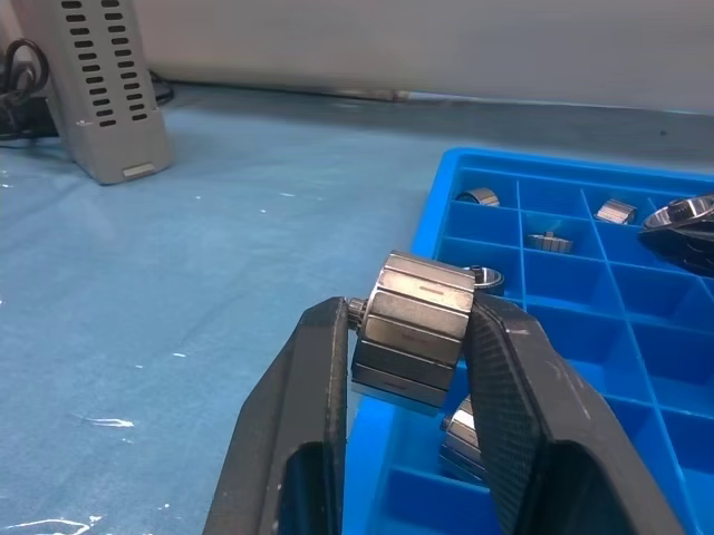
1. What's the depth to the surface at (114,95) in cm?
42.5
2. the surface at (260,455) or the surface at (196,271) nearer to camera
surface at (260,455)
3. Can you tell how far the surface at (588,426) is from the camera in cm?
6.0
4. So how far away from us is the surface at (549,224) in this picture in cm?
32.0
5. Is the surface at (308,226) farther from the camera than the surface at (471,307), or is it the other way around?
surface at (308,226)
